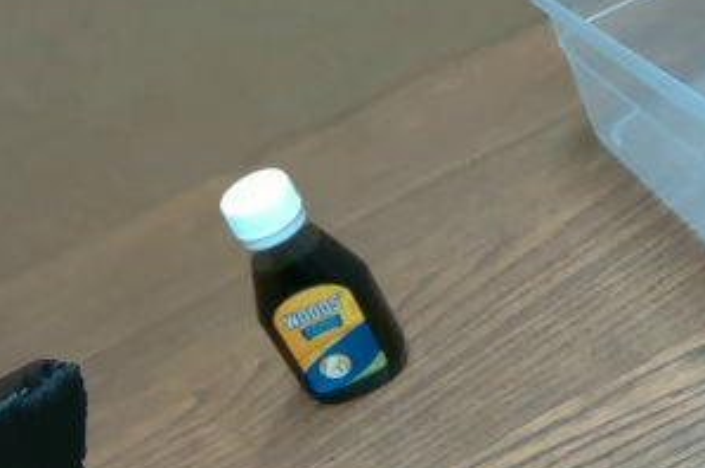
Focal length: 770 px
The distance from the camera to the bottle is 33 centimeters.
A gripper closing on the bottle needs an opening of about 5 centimeters.
